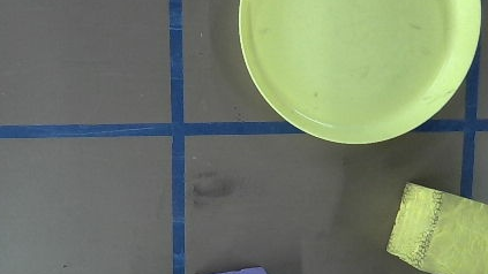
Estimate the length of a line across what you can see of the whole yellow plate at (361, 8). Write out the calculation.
Actual size: about 18.0 cm
Edge pixels: (240, 31), (479, 31)
Apparent size = 479 - 240 = 239 px
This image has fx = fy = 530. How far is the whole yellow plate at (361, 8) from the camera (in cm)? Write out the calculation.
Distance from the camera = focal length * actual size / apparent size = 530 * 18.0 / 239 = 39.9 cm
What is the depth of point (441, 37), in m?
0.41
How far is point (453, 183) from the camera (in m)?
0.43
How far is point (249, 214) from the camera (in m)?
0.43
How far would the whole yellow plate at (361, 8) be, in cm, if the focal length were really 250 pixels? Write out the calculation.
Distance from the camera = focal length * actual size / apparent size = 250 * 18.0 / 239 = 18.8 cm
